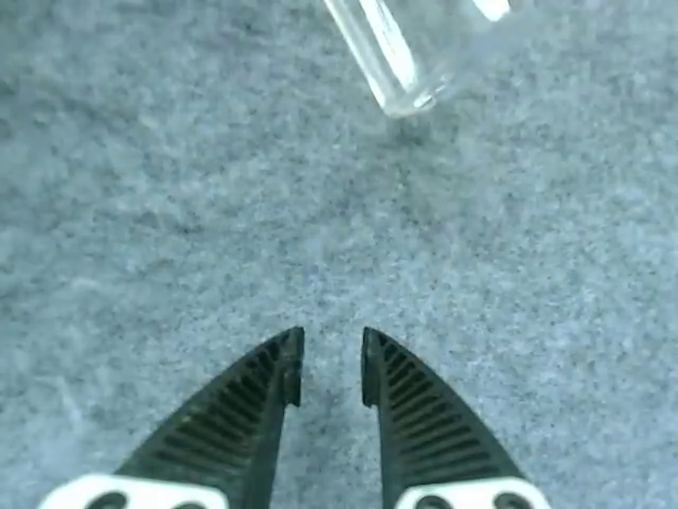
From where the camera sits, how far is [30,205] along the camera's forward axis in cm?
11.9

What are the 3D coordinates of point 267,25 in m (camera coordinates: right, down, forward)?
(-0.023, -0.063, 0.132)

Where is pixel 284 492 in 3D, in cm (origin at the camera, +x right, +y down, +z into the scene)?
(-1.8, 6.2, 12.6)

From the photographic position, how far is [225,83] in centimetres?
12.9

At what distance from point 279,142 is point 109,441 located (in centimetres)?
8.7

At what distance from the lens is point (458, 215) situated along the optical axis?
5.45 inches

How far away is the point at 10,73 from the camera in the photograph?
119 millimetres

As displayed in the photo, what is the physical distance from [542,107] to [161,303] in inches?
4.87

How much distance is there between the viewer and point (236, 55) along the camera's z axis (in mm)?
130

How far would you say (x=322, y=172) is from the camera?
132mm

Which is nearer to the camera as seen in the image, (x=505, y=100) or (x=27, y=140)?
(x=27, y=140)

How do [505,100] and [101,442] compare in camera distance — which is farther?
[505,100]

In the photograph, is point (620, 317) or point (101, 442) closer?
point (101, 442)

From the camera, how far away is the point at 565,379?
0.469ft

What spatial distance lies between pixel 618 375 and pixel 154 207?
14.3 centimetres

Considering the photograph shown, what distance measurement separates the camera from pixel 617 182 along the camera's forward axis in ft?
0.49

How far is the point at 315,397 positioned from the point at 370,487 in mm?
29

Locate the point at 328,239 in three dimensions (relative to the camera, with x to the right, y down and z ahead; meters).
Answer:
(-0.006, -0.004, 0.132)

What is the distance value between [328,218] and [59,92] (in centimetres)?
7.5

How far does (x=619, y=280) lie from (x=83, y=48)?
6.50 inches

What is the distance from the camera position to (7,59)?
0.12 meters
